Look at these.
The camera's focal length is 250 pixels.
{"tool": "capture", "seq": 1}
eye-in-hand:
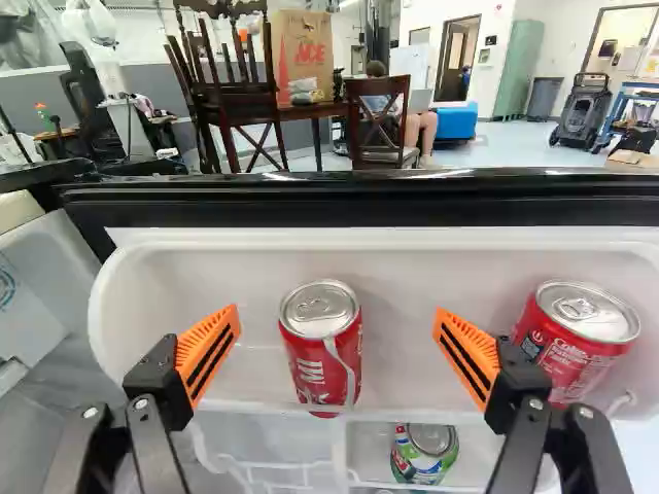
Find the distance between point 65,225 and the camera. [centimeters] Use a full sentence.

From the lens, point 65,225 is about 18.6 cm away.

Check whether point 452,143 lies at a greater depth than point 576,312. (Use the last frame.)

yes

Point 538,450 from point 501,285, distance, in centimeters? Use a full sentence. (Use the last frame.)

Measured point to point, point 538,450 and point 501,285 are 11.4 cm apart.

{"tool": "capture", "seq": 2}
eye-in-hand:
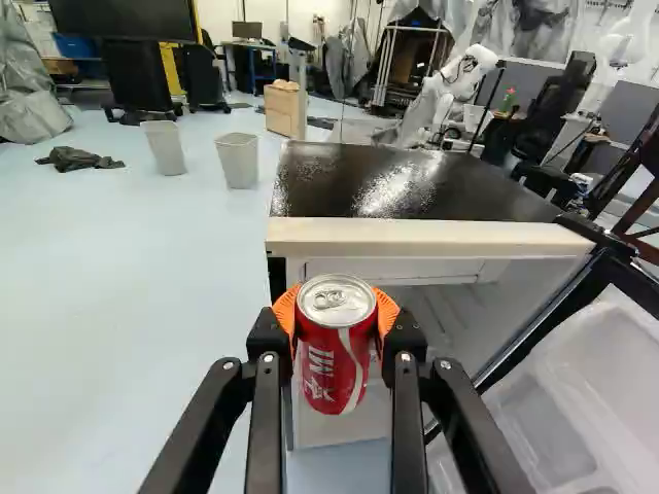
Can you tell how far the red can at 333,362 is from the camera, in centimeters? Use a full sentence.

The distance between the camera and the red can at 333,362 comes out to 16.4 cm.

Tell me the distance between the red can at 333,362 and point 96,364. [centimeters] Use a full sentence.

The estimated distance from point 96,364 to the red can at 333,362 is 120.4 cm.

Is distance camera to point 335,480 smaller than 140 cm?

yes

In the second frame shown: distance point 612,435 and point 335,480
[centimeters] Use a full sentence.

The distance separating point 612,435 and point 335,480 is roughly 70.5 cm.

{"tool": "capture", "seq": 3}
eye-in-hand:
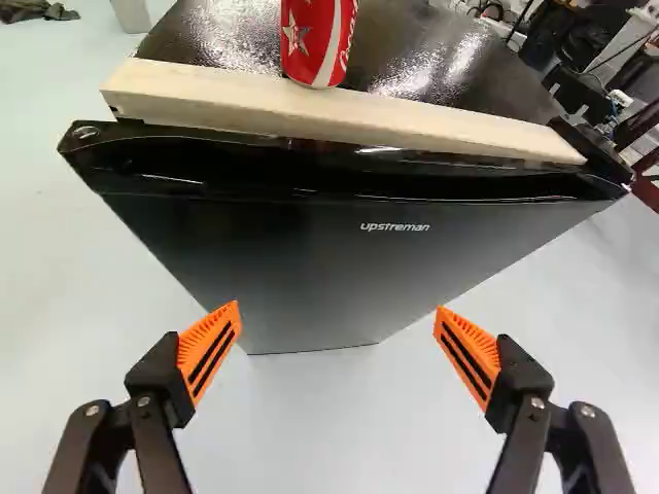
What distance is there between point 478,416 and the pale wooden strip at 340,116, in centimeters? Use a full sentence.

A straight line from point 478,416 to the pale wooden strip at 340,116 would be 107.2 cm long.

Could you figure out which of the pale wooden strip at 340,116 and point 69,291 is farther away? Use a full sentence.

As for the pale wooden strip at 340,116 and point 69,291, the farther away is point 69,291.

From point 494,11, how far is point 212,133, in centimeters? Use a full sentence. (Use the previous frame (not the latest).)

The estimated distance from point 212,133 to point 494,11 is 357.4 cm.

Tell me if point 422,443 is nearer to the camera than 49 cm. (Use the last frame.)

no

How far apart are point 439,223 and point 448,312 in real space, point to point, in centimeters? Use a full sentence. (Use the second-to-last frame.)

The distance from point 439,223 to point 448,312 is 41.0 cm.

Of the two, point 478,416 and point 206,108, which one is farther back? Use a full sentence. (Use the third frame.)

Of point 478,416 and point 206,108, the more remote from the camera is point 478,416.

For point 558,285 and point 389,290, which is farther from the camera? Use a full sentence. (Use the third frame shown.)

Of point 558,285 and point 389,290, the one sitting further away is point 558,285.

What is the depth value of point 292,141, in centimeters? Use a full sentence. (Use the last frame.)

Seen from the camera, point 292,141 lies at a depth of 20.9 cm.

